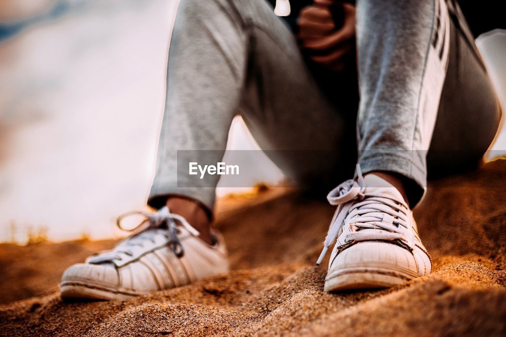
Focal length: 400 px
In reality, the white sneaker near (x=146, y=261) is 0.119 m wide.
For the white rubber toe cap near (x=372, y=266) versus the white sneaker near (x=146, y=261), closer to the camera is the white rubber toe cap.
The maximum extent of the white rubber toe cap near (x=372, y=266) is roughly 0.103 m.
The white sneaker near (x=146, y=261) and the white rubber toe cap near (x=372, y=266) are 0.330 m apart.
